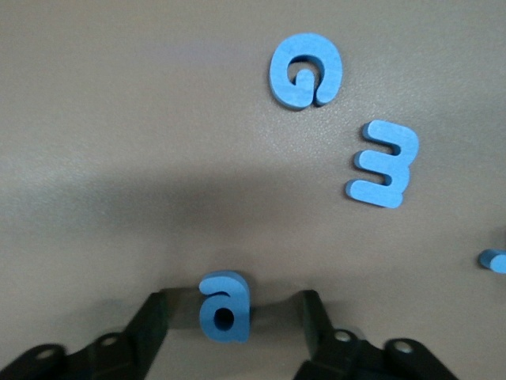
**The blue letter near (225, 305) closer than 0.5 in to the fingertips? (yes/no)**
No

